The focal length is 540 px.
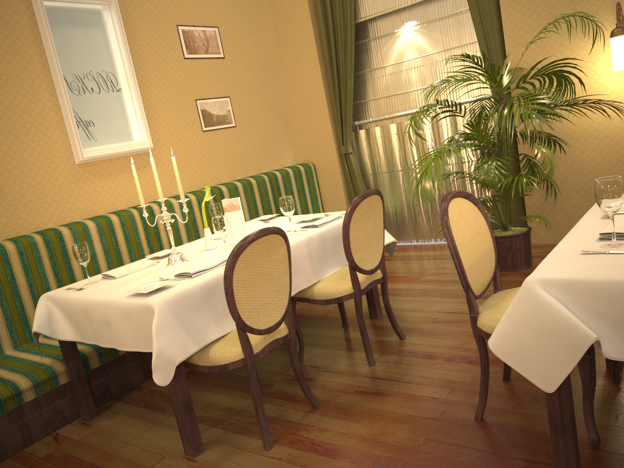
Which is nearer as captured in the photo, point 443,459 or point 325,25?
point 443,459

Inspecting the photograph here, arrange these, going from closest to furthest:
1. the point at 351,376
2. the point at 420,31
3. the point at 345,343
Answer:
the point at 351,376 → the point at 345,343 → the point at 420,31

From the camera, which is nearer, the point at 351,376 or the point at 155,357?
the point at 155,357

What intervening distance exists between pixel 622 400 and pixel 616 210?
953mm

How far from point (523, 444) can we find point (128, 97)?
12.4 feet

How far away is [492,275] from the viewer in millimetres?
2413

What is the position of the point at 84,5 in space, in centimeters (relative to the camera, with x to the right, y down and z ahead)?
(-173, -174, 412)

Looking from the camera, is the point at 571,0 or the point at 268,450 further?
the point at 571,0

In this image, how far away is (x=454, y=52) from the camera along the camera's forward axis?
4.96 meters

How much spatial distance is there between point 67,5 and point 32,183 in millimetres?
1395

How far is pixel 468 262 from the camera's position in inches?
86.4

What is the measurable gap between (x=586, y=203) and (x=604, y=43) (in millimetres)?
1243

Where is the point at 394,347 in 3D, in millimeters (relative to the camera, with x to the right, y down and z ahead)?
(486, 669, 3181)

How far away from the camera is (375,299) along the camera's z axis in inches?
144

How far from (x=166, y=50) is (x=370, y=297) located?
2.79 meters

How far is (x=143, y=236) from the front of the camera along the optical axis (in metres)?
4.19

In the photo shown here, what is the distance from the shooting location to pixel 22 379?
9.45 ft

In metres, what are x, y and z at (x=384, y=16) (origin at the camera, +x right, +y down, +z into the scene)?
(0.70, -2.12, 5.27)

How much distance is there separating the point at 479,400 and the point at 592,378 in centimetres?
50

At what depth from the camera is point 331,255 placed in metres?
3.22

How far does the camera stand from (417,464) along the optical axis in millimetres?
2082

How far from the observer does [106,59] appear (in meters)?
4.29

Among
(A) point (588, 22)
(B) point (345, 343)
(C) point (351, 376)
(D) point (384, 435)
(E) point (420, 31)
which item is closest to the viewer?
(D) point (384, 435)
